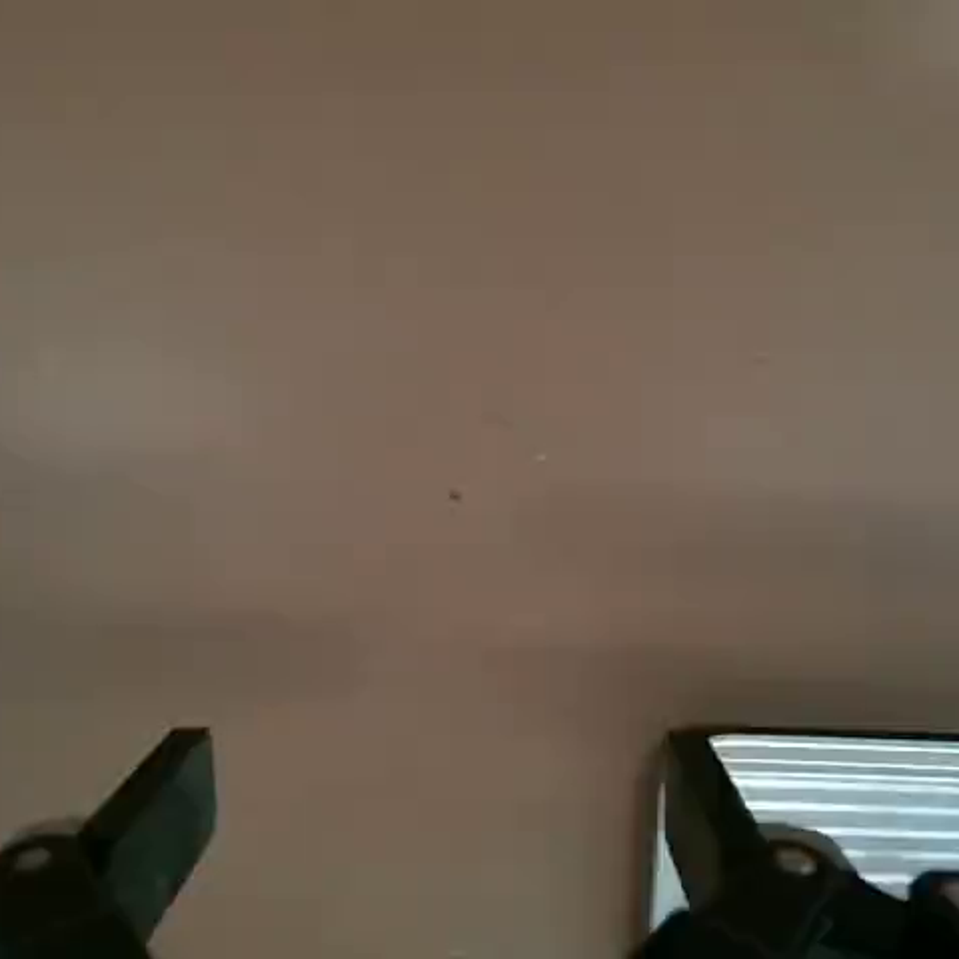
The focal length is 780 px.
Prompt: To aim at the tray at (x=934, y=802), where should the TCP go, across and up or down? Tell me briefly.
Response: Move 197 mm to the right and 104 mm down.

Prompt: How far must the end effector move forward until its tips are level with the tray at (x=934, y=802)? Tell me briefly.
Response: 164 mm from the fingertips.

